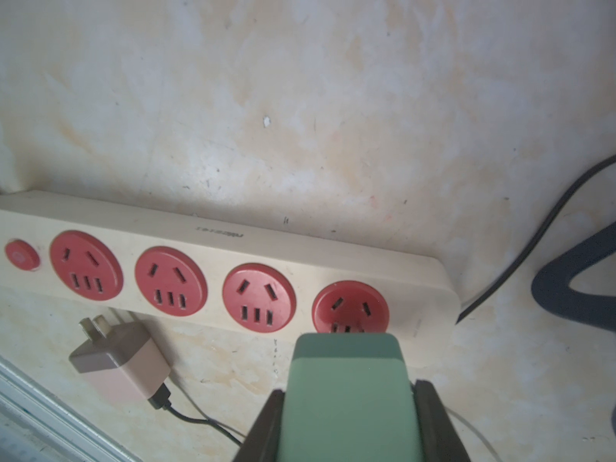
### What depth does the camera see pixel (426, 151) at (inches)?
Close to 4.6 in.

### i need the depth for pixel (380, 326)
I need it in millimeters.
It's roughly 118 mm from the lens.

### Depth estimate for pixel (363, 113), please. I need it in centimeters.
About 11.7 cm from the camera.

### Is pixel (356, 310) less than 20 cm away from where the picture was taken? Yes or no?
Yes.

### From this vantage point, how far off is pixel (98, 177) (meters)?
Its depth is about 0.158 m.

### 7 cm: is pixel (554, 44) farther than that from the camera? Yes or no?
Yes.

